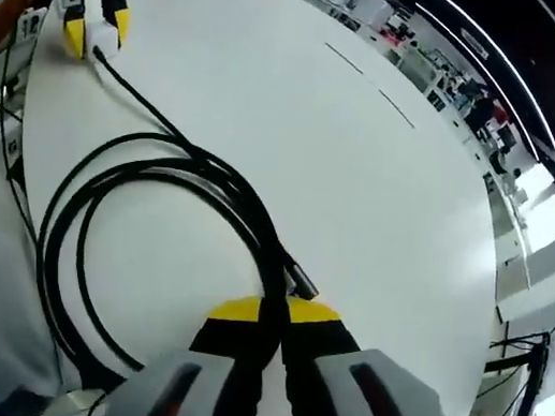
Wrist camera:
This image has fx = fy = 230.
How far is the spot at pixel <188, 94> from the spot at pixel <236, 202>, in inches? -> 4.4 inches
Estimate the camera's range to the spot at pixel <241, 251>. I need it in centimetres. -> 13.4 centimetres
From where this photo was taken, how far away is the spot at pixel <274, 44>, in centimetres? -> 30.0 centimetres
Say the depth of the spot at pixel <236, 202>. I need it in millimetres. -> 145 millimetres
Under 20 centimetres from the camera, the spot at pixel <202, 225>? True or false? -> true
